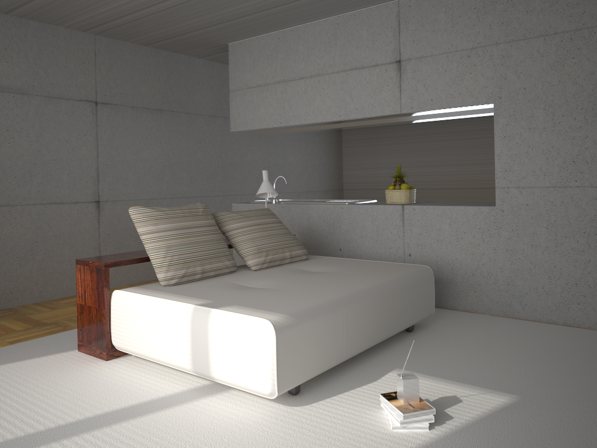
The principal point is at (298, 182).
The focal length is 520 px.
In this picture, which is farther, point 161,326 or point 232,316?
point 161,326

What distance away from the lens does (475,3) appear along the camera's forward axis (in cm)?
485

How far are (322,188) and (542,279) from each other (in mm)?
5836

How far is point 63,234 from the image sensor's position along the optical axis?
5981 millimetres

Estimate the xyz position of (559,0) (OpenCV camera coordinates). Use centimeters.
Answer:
(223, -156, 441)

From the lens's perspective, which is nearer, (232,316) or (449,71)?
(232,316)

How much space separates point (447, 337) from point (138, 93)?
4.90 meters

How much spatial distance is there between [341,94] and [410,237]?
1758mm

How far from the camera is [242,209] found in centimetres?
677

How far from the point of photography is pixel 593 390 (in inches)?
121

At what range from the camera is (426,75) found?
5.17 meters

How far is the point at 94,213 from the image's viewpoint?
6287 millimetres

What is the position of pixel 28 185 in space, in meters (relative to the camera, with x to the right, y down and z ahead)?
(-2.98, 0.03, 5.68)

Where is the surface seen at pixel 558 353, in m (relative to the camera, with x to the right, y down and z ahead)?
(1.88, 1.23, 3.73)

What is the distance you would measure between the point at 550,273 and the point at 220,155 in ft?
16.4

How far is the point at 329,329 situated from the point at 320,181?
688 cm

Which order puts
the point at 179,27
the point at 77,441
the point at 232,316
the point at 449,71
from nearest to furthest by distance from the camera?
the point at 77,441 → the point at 232,316 → the point at 449,71 → the point at 179,27

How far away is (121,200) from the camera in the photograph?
259 inches

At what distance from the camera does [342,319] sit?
132 inches

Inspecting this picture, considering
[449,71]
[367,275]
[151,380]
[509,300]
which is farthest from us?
[449,71]

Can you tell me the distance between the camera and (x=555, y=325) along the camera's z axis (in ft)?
14.5

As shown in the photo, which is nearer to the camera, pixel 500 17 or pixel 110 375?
pixel 110 375

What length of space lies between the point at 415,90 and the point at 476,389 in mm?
3051
